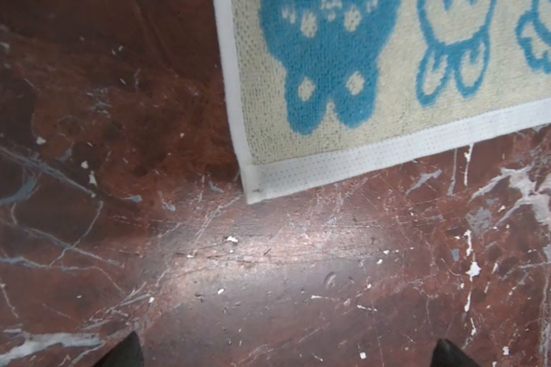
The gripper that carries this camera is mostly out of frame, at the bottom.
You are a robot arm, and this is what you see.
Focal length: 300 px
Input: How far forward must the end effector still travel before its fingertips come level with the towel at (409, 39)?
Output: 8.4cm forward.
Input: Align with the towel: left or right?
Output: Confirmed: right.
